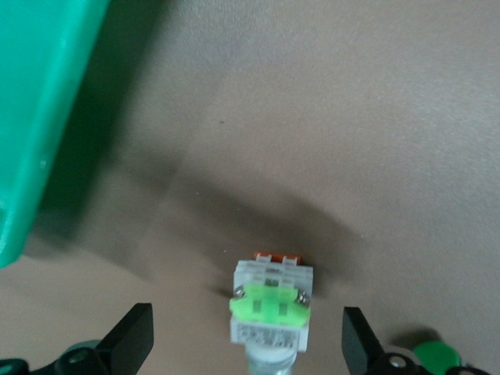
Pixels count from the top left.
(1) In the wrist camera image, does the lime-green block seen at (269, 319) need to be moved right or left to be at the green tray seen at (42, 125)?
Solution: Left
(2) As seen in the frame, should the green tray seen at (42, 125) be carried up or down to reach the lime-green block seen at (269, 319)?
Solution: Down
